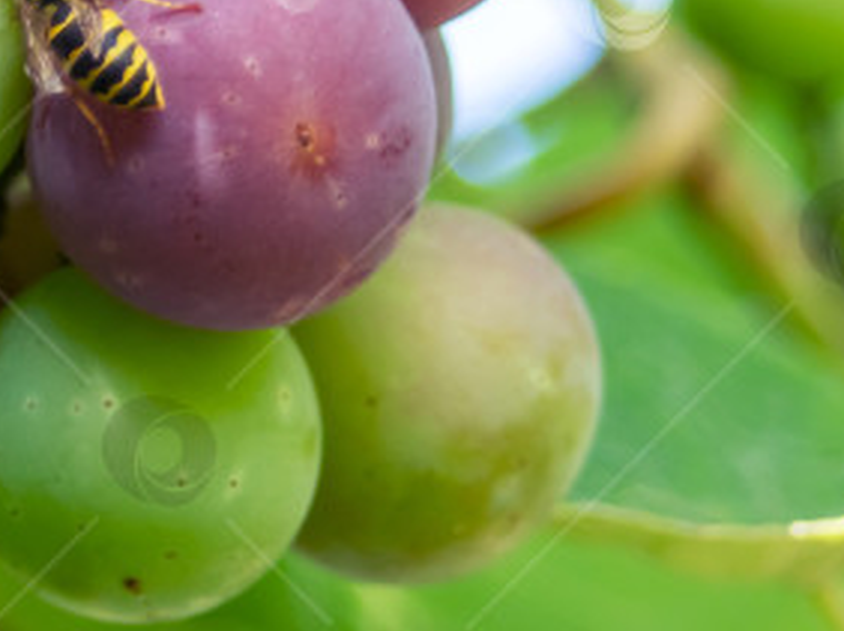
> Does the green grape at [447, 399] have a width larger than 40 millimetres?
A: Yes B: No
B
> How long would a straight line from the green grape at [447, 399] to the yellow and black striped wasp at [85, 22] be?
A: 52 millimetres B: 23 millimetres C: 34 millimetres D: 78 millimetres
C
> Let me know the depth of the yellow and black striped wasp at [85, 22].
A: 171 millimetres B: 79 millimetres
A
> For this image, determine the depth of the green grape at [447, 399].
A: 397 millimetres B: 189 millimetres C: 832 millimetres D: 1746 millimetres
B
